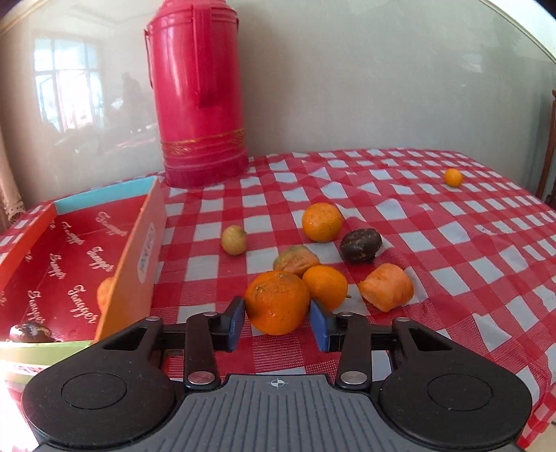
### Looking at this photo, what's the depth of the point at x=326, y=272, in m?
0.166 m, roughly.

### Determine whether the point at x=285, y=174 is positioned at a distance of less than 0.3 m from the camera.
No

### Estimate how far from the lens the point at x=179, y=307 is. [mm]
That's 186 mm.

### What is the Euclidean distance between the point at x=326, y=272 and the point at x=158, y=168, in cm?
It comes to 46.2 cm.

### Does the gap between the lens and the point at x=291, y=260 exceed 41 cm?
No

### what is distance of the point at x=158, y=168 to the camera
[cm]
49.0 cm, roughly.

